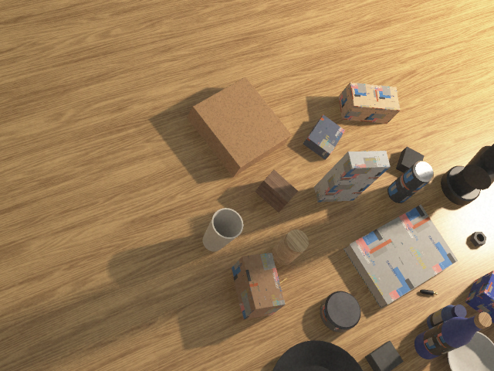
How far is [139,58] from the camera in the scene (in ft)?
6.074

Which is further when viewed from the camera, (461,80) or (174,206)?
(461,80)

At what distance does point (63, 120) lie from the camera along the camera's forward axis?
1726 mm

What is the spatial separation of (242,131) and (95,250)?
426 mm

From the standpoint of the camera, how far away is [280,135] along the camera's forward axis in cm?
182.4

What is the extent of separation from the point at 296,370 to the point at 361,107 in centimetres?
65.1

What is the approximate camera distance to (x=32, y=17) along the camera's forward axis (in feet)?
5.924

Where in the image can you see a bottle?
(445, 314)

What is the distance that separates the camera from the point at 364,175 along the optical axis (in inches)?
68.32

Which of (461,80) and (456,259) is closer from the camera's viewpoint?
(456,259)

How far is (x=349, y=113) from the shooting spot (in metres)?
1.938

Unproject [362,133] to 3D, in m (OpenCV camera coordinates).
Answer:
(0.285, -0.129, 1.969)

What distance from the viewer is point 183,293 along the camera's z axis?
5.421ft

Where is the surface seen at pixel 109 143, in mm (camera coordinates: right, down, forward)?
(-299, -92, 1739)

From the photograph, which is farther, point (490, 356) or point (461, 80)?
point (461, 80)

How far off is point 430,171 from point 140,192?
65.7 cm

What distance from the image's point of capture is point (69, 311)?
5.124 ft

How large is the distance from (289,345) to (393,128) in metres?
0.643

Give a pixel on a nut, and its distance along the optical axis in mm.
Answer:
(481, 237), 1945 mm
